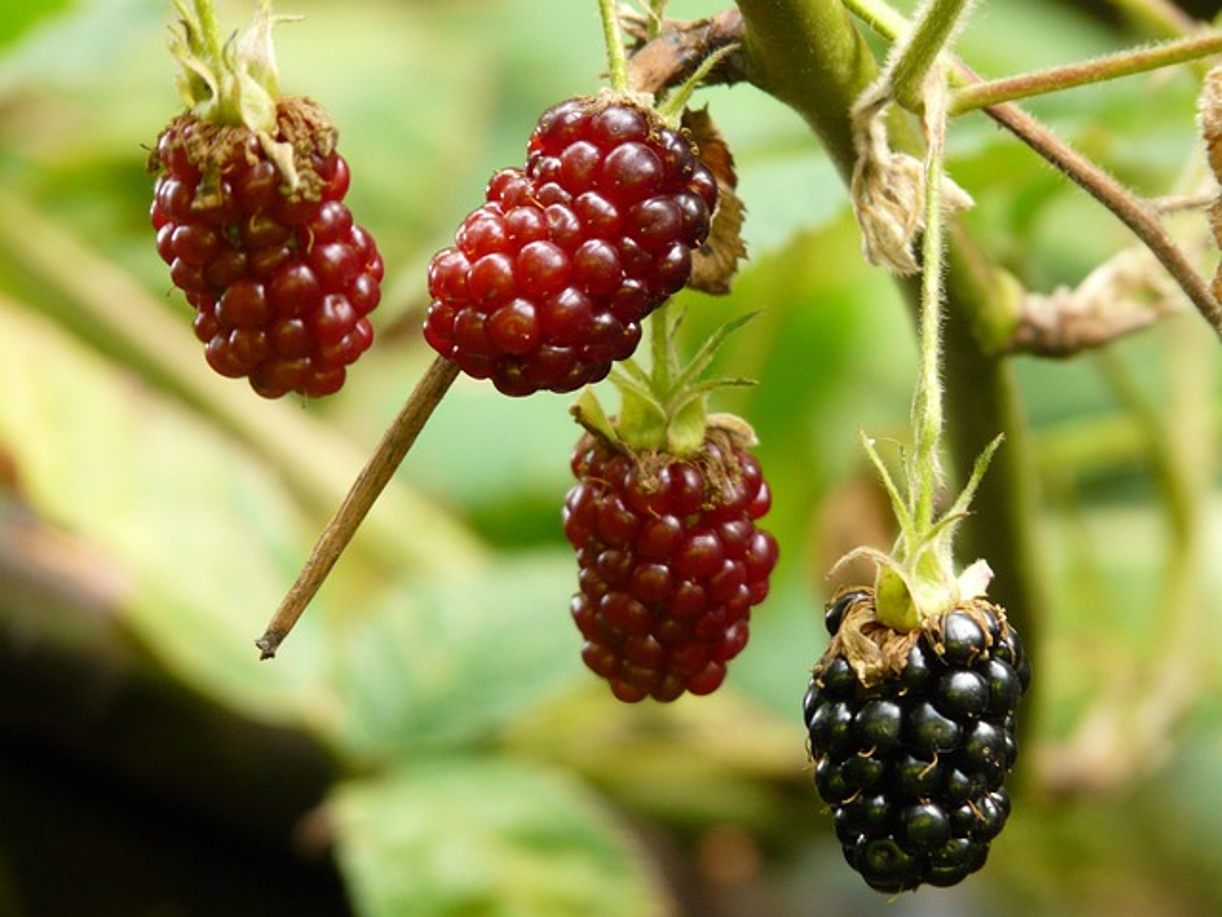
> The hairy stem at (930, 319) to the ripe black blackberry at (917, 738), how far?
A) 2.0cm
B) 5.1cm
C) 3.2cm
C
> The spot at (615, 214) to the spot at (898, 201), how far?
3.0cm
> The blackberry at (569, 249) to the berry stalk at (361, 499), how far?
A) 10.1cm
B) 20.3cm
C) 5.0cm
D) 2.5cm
D
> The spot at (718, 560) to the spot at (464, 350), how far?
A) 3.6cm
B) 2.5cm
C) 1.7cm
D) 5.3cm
A
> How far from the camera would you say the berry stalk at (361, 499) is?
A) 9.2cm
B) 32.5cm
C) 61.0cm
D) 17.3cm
D
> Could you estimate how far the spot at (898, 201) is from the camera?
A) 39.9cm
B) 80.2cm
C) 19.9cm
C
